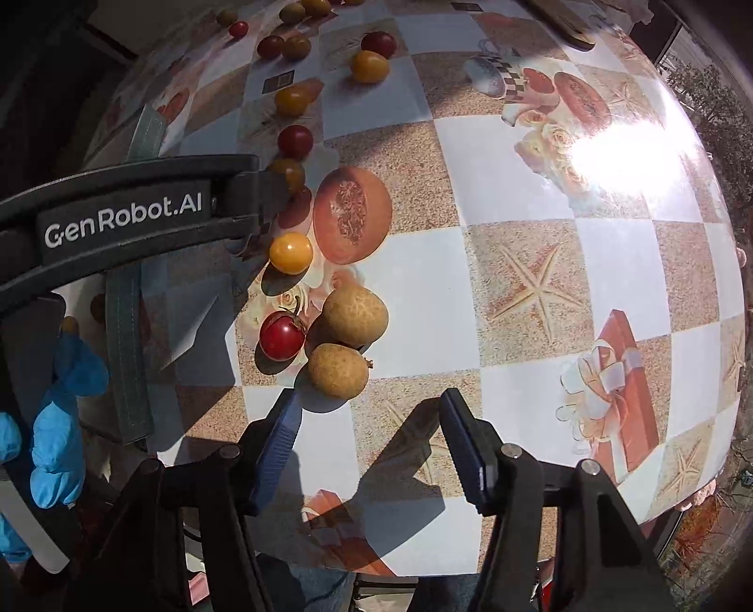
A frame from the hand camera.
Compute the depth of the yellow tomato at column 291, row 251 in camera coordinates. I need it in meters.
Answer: About 0.129 meters.
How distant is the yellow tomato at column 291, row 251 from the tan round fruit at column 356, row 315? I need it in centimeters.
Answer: I get 4.5 centimeters.
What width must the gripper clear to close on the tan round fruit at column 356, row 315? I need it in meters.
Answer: About 0.023 meters.
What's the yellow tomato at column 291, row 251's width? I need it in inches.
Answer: Best guess: 0.8 inches.
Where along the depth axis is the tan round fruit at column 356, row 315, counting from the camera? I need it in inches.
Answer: Roughly 4.5 inches.
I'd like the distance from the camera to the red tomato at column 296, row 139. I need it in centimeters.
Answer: That's 12.9 centimeters.
